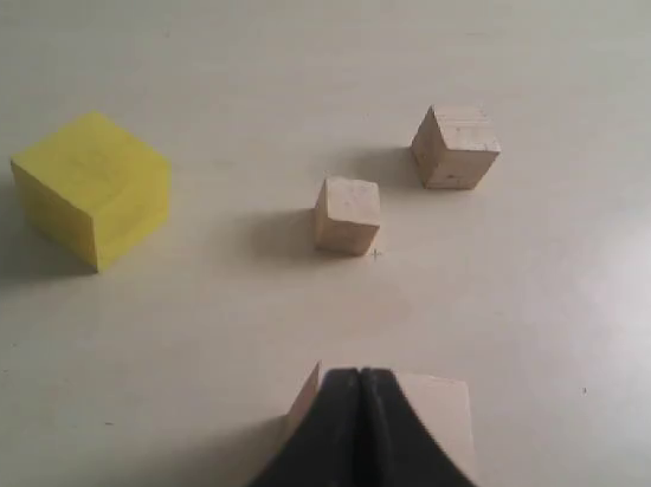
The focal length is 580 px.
To get the small cube at pixel 453,147 out of the picture by the shortest sideways route, do I slide it right or left? Answer: Right.
Pushing the small cube at pixel 453,147 in a straight line until it touches the smallest cube at pixel 346,212: which way does the small cube at pixel 453,147 travel in the camera's view, right or left? Answer: Left.
Suppose the robot picks up the yellow cube at pixel 91,183, then the smallest cube at pixel 346,212. Which way does its hand move between the picks, right or left? Answer: Right.
